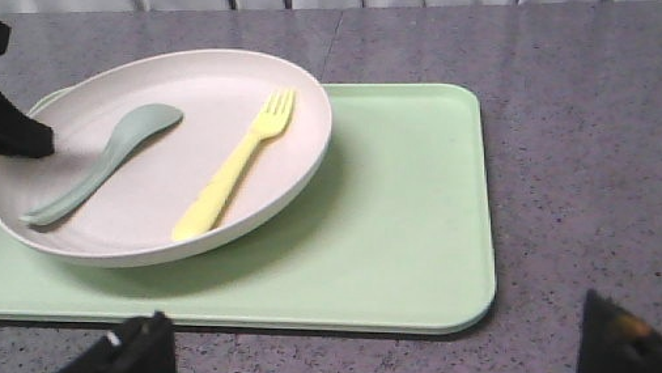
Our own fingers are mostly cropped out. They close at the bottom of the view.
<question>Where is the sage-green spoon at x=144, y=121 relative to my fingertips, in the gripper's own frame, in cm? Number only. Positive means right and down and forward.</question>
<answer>(-17.6, 6.4, 39.8)</answer>
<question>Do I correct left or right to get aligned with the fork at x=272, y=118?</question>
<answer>left</answer>
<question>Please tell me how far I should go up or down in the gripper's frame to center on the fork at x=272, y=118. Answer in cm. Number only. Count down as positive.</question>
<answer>6.1</answer>
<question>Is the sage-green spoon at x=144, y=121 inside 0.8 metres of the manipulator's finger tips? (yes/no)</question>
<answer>yes</answer>
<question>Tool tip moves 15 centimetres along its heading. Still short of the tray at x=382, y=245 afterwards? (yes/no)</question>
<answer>yes</answer>
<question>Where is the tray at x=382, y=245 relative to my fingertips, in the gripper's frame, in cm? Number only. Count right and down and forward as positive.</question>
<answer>(1.0, 10.7, 26.4)</answer>
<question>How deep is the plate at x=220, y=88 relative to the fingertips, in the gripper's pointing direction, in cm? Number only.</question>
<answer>42.4</answer>
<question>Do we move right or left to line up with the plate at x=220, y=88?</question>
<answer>left</answer>
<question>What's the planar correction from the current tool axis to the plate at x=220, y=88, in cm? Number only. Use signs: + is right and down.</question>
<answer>(-12.0, 4.4)</answer>
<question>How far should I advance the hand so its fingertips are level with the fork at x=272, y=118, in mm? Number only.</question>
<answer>396</answer>
